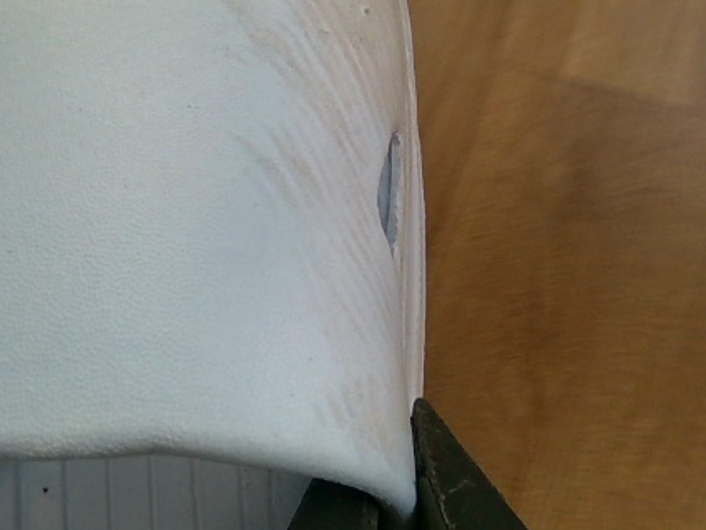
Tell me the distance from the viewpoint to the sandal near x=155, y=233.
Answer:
75 millimetres
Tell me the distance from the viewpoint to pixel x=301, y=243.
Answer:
80 millimetres
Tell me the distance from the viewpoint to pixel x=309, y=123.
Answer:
87 millimetres
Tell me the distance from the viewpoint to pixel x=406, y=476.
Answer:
77 millimetres
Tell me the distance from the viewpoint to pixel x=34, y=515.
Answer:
120 millimetres
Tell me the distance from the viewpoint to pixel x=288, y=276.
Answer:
77 millimetres
